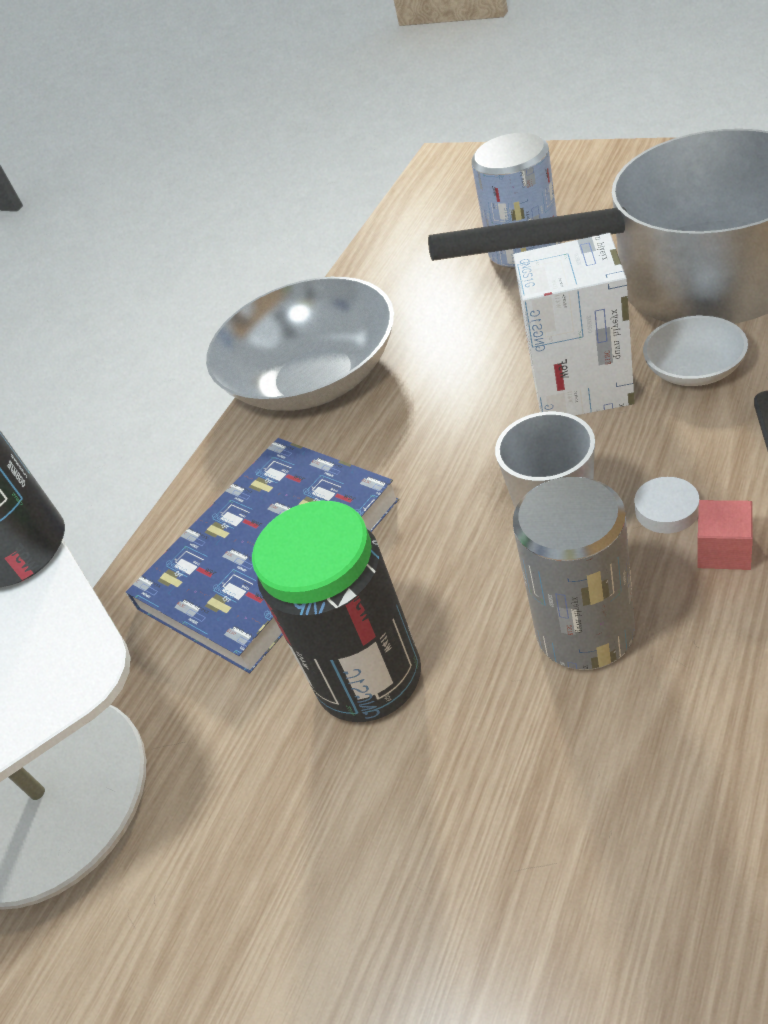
Depth estimate for the bowl at pixel column 695, row 350, please. (in cm) ~80.1cm
Is the cap at pixel column 667, row 504 farther from the camera than the spot at column 553, row 4, or is it the other way around? The spot at column 553, row 4
Camera distance of the block at pixel column 725, row 534 in cm? ~62.6cm
